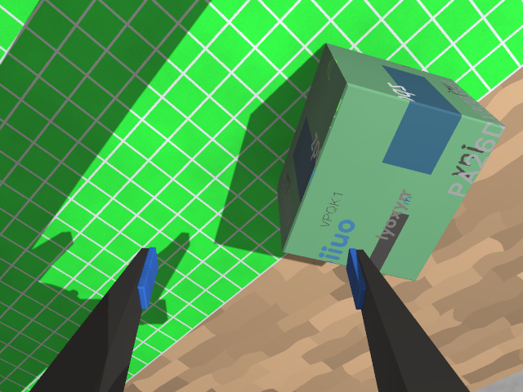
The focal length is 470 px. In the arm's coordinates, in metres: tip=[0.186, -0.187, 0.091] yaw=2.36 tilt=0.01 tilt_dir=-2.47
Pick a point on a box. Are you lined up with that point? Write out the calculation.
Box: pixel (380, 162)
Spot straight below the gripper: (253, 117)
Offset right in the image ≈ 0.054 m
Offset up in the image ≈ 0.006 m (measured parallel to the ground, though from here the point appears below the landing spot)
Image right, in the arm's axes = (cos(yaw), sin(yaw)) = (cos(2.36), sin(2.36)) = (-0.710, 0.704)
Image up, in the arm's axes = (-sin(yaw), cos(yaw)) = (-0.704, -0.710)
Move = offset right * image right + offset up * image up = 0.054 * (-0.710, 0.704) + 0.006 * (-0.704, -0.710) = (-0.043, 0.034) m
Target = tip + move = (0.186, -0.187) + (-0.043, 0.034) = (0.143, -0.153) m
Length of the move = sqrt((-0.043)^2 + 0.034^2) = 0.055 m
Lined up (within 0.02 m)? 0.055 >= 0.02, so no
